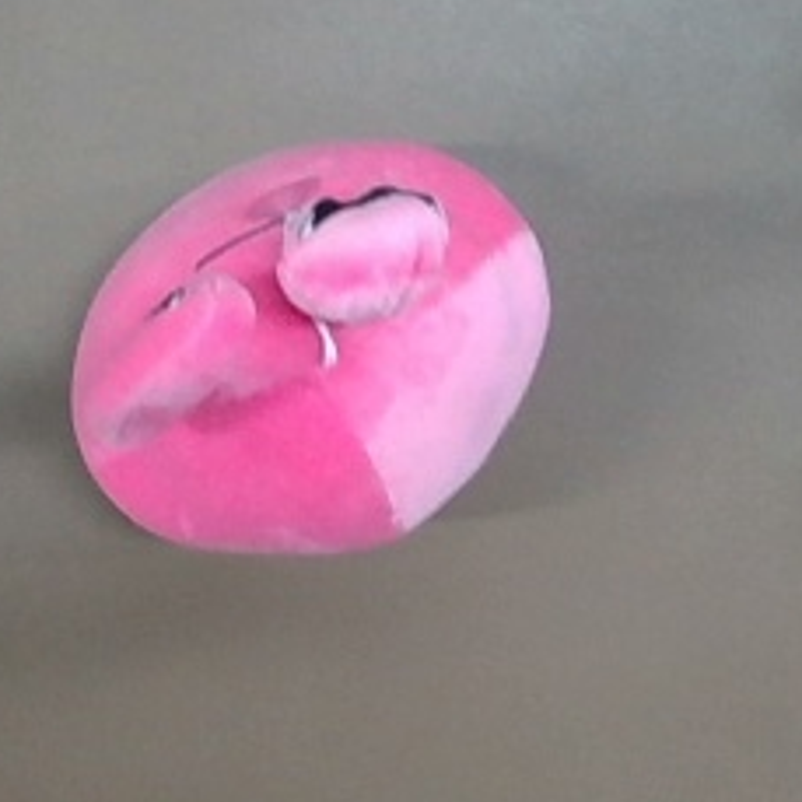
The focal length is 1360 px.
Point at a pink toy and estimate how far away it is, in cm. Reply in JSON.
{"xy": [313, 348], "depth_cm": 43.5}
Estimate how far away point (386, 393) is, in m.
0.453
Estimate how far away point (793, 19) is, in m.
0.558
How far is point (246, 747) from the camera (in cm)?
62.1
